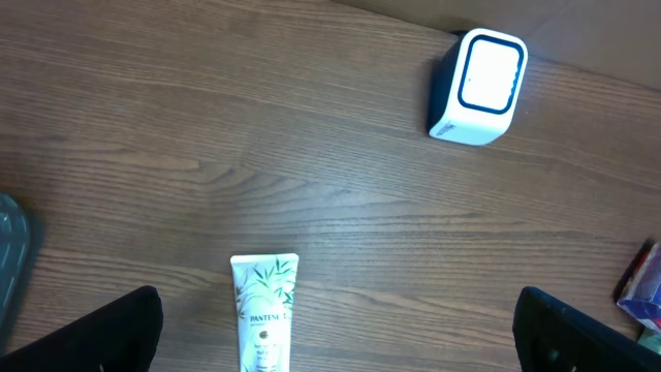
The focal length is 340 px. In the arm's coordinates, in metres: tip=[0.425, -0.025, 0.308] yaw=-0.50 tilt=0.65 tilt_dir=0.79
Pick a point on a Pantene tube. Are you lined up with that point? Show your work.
Pantene tube: at (264, 272)
Where the gripper would land if lowered straight down: (276, 256)
Gap right in the image ≈ -0.013 m
Gap up in the image ≈ -0.018 m
Image right, in the arm's axes = (cos(yaw), sin(yaw)) = (cos(-0.50), sin(-0.50)) = (0.878, -0.479)
Image up, in the arm's axes = (-sin(yaw), cos(yaw)) = (0.479, 0.878)
Move = gap right · image right + gap up · image up = -0.013 · (0.878, -0.479) + (-0.018) · (0.479, 0.878) = (-0.020, -0.010) m
Target = tip + move = (0.425, -0.025) + (-0.020, -0.010) = (0.405, -0.035) m
Length of the move = √((-0.020)² + (-0.010)²) = 0.022 m
Lined up (within 0.02 m)? 0.022 ≥ 0.02, so no
